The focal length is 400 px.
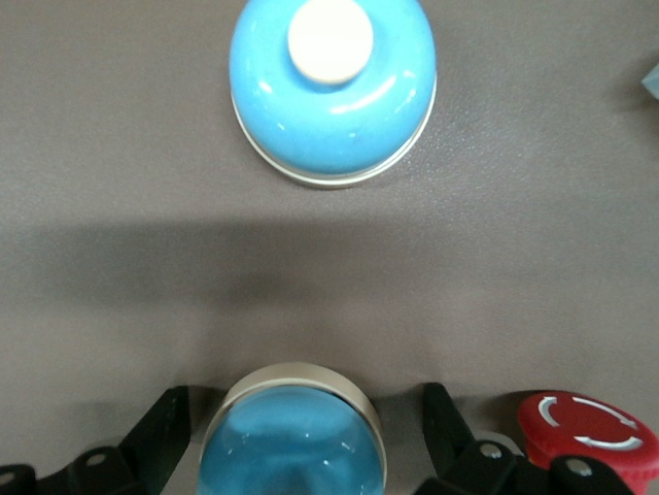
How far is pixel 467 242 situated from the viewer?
0.136 meters

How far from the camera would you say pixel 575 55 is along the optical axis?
0.426ft

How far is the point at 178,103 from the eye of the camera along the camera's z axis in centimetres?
13.2

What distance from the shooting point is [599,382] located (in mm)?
140

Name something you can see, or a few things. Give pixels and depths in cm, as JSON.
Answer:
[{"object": "blue bell", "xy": [292, 429], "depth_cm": 11.3}]

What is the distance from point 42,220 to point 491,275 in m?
0.156

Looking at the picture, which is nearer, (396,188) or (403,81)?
(403,81)

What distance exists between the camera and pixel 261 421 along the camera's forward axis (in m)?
0.115

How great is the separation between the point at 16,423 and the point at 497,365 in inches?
6.86

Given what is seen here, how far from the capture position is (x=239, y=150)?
134 millimetres

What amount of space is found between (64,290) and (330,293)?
0.306ft

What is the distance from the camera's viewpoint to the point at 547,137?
0.132 metres

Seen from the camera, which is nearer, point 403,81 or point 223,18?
point 403,81

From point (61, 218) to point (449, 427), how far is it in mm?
145

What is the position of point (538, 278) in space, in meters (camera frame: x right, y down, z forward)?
(0.071, 0.010, 0.137)

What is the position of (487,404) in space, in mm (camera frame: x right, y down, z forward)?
(56, 55, 141)

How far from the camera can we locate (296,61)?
0.092 metres
